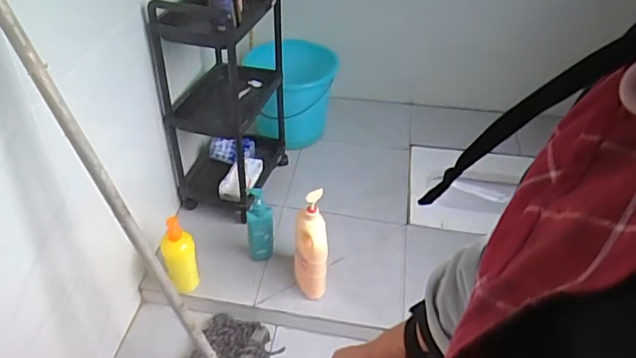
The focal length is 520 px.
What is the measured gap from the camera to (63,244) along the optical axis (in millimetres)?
1045

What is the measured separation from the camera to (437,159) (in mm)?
1712

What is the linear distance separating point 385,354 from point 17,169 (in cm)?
73.2

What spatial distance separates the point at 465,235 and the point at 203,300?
750mm

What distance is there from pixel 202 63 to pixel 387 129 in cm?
68.0

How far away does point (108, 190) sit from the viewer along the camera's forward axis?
88.3 cm

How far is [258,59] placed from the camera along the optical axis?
1.668 m

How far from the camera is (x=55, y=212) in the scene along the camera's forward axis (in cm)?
100.7

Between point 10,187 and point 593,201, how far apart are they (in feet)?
3.198

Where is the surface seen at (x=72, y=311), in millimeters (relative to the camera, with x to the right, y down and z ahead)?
(-529, 284, 1106)

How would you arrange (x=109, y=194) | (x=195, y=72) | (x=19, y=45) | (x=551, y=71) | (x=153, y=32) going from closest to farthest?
(x=19, y=45) < (x=109, y=194) < (x=153, y=32) < (x=195, y=72) < (x=551, y=71)

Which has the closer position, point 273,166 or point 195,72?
point 195,72

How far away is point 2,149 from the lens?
0.868 m

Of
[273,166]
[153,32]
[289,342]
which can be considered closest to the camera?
[153,32]

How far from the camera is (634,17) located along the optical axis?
1.772 metres

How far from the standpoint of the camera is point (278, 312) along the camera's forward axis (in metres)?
1.357

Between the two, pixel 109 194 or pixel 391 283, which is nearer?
pixel 109 194

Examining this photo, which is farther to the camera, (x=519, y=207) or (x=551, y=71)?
(x=551, y=71)

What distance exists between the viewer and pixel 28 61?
2.394 feet

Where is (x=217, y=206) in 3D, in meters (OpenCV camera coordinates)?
(-0.296, 0.079, 1.518)

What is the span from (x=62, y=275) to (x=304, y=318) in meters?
0.588

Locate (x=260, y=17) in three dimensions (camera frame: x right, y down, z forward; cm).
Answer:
(-13.7, -38.2, 121.6)

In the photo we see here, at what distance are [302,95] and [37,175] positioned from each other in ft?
2.618
